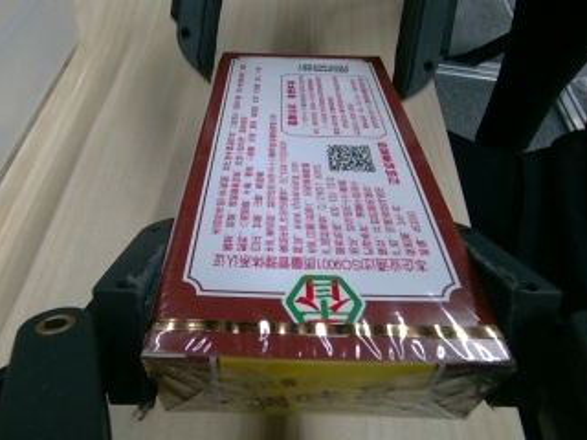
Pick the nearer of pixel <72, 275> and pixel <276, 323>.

Pixel <276, 323>.

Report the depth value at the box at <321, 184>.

Approx. 8.8 centimetres.

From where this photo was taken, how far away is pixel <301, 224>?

Approx. 8.1 centimetres.

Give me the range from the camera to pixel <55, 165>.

Approx. 18.8 centimetres.

